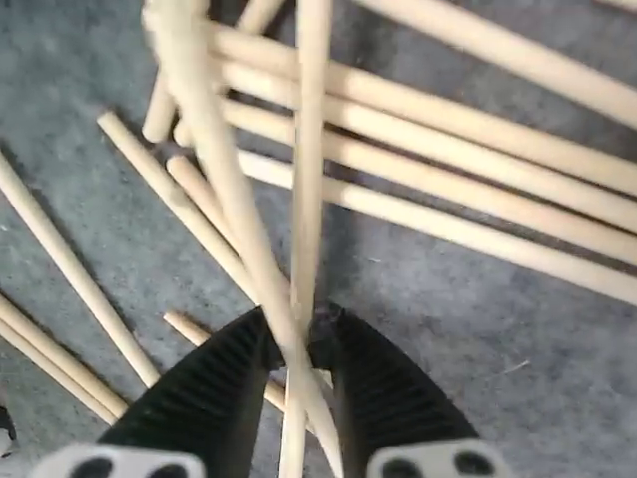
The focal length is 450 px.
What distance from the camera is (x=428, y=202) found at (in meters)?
0.104

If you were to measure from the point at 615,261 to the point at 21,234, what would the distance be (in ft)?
0.528

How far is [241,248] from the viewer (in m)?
0.113

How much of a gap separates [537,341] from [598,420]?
3.4 centimetres

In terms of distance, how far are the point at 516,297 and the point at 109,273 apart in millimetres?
116

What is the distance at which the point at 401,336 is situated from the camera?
0.126 metres

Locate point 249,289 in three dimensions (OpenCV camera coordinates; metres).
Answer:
(-0.019, 0.014, 0.125)

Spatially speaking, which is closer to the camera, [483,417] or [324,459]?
[483,417]

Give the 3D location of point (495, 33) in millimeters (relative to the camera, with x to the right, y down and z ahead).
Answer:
(31, -36, 79)

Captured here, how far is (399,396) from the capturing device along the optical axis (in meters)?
0.093

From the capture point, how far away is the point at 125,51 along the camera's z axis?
103 millimetres

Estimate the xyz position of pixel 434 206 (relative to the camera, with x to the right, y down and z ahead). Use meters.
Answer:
(0.027, -0.008, 0.104)

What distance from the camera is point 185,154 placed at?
0.112 m

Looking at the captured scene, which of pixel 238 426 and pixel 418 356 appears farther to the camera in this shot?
pixel 418 356

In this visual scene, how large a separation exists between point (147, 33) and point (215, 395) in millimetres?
78

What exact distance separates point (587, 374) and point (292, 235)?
0.086 meters

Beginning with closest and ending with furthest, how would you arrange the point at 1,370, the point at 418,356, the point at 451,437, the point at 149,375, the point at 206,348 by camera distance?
the point at 451,437 → the point at 206,348 → the point at 418,356 → the point at 149,375 → the point at 1,370

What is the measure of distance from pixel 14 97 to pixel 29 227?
4.0 cm

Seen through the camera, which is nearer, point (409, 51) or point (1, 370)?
point (409, 51)

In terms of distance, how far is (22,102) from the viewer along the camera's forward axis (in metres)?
0.115

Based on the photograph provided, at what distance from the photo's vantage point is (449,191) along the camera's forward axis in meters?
0.095

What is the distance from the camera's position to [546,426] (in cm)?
13.1

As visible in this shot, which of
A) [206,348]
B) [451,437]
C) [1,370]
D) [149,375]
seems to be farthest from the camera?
[1,370]
